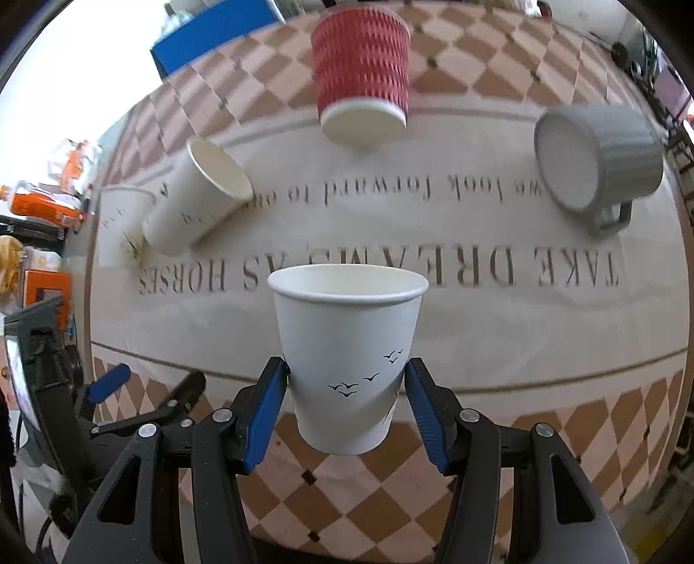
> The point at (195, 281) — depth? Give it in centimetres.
Approx. 22.7 centimeters.
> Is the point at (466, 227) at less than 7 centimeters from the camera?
No.
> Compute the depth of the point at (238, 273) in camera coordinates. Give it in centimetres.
Approx. 21.5 centimeters.
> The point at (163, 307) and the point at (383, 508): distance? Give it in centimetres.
Approx. 28.9 centimeters.
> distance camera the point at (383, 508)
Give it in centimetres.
Approx. 17.2 centimeters.
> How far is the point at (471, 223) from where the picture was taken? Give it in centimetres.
Approx. 17.4 centimeters.
